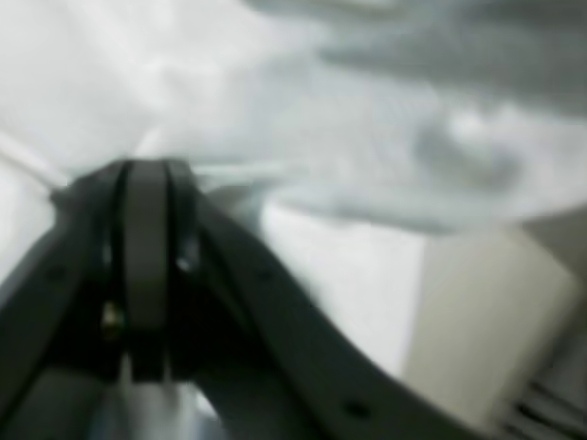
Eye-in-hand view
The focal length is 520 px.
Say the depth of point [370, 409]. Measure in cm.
6.1 centimetres
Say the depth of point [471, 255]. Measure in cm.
24.2 centimetres
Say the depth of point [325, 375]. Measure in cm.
6.5 centimetres
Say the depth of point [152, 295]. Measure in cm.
8.8 centimetres
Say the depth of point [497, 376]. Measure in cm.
30.7 centimetres
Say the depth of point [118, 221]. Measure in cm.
9.1 centimetres
